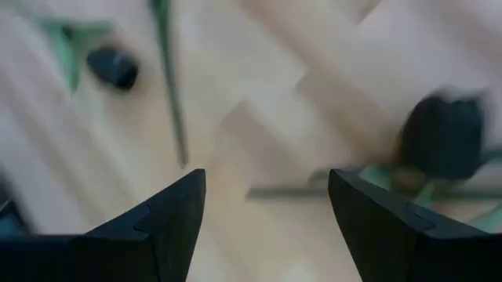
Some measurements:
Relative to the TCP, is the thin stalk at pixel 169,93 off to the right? no
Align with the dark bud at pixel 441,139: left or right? My answer: right.
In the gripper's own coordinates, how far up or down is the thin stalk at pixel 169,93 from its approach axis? 1.7 centimetres up.
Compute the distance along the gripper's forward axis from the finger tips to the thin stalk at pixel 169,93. Roughly 11.1 centimetres.
